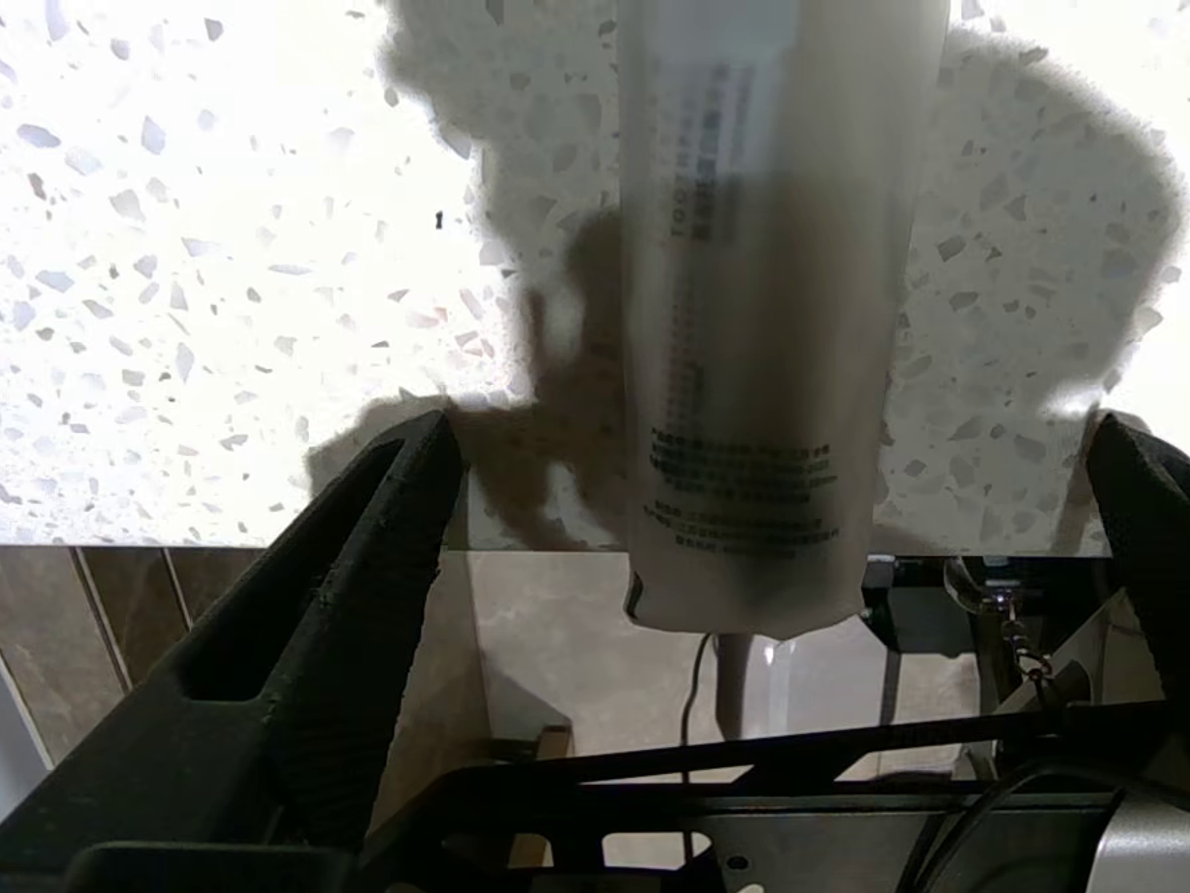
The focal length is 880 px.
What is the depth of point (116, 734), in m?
0.079
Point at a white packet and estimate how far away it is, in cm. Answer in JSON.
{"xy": [778, 88], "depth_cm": 9.3}
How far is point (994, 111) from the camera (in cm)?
10.8
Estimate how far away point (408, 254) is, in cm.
11.8
